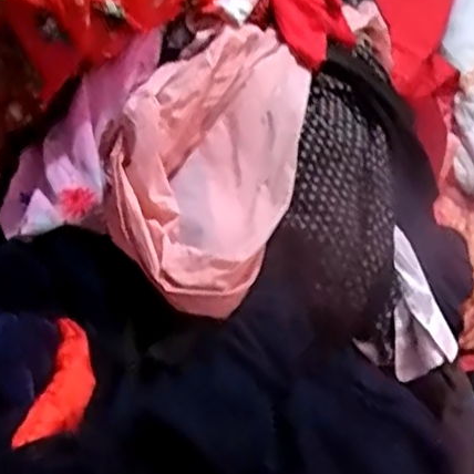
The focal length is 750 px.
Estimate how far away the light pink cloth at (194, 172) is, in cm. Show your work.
Endpoints: (227, 26), (180, 311)
Real size ~ 30.9 cm
Size in pixels = sqrt((227 - 180)**2 + (311 - 26)**2) = 289 px
Depth = focal length * real size / size in pixels = 750 * 30.9 / 289 = 80.2 cm
